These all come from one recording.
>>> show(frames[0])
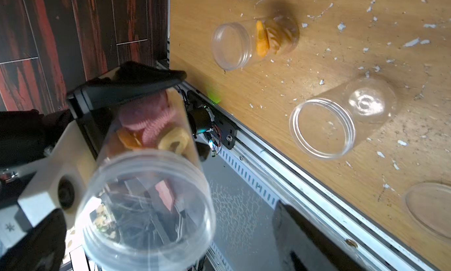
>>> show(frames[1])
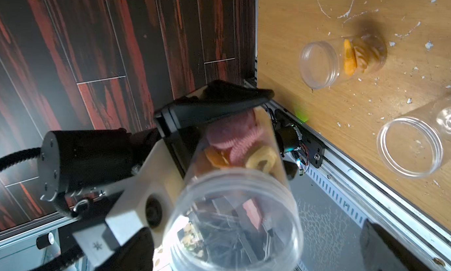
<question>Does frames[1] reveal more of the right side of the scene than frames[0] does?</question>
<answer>no</answer>
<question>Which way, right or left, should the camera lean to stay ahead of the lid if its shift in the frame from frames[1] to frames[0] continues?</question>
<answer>left</answer>
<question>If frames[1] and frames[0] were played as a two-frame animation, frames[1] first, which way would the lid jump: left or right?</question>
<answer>left</answer>
